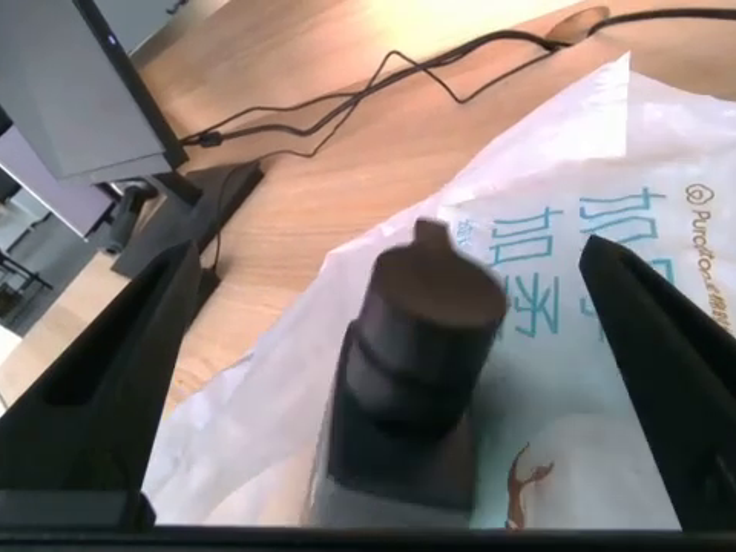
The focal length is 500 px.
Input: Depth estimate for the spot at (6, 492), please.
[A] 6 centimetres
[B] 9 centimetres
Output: A
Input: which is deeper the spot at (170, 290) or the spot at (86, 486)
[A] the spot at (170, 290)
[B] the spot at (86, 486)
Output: A
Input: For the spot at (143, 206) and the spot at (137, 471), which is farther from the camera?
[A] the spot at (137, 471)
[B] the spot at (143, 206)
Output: B
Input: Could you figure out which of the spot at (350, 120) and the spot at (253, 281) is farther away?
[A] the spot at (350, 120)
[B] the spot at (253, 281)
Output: A
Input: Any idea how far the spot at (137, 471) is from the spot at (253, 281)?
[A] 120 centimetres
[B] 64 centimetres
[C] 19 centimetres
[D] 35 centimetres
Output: D
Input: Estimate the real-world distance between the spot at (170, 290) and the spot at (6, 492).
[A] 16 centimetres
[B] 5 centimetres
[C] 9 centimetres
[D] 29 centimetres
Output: B
